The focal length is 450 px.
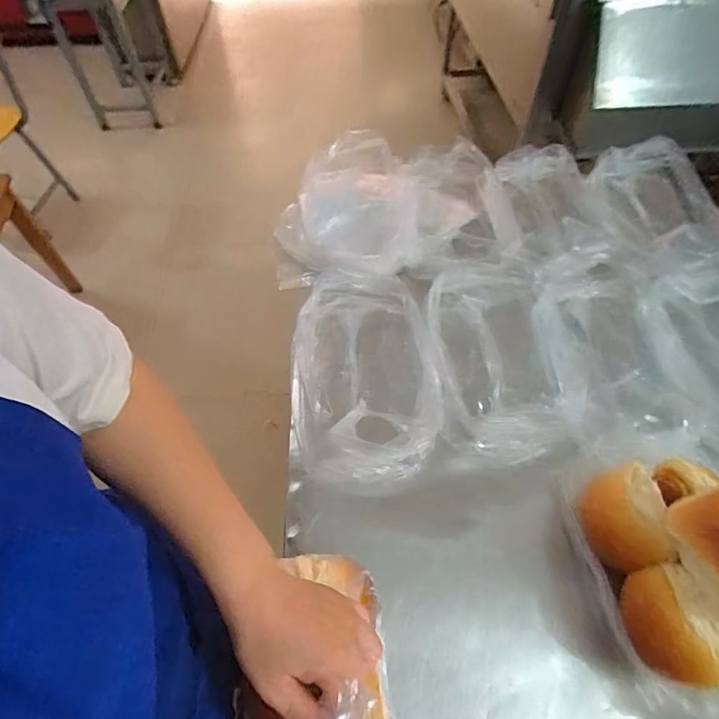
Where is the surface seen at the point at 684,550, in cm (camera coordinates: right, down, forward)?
(33.6, 19.8, 46.0)

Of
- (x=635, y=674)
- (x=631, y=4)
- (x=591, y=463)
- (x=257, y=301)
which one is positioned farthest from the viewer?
(x=257, y=301)

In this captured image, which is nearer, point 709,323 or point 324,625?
point 324,625

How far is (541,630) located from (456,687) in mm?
125

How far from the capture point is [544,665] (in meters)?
0.512

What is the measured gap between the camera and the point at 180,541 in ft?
1.067

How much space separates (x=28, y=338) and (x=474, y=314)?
2.015ft

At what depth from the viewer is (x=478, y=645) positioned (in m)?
0.521

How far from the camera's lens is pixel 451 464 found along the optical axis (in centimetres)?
69.3

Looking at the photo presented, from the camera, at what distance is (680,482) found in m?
0.531

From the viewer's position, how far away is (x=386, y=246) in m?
0.815

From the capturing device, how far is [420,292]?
848 millimetres

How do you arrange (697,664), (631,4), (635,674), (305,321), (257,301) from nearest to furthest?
(697,664) < (635,674) < (305,321) < (631,4) < (257,301)

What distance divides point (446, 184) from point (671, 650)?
851 mm

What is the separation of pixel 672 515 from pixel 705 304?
45.5 cm

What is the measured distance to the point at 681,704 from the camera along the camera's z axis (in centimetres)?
45.9

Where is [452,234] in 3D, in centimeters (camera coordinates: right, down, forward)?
(16.5, -22.2, 81.6)

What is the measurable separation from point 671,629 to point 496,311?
49.1 centimetres

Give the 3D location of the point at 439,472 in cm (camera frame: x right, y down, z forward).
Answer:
(12.7, 17.9, 71.5)

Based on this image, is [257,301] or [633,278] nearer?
[633,278]

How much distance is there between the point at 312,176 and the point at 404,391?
1.760 ft

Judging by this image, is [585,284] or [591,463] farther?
[585,284]

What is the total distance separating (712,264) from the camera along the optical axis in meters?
0.789
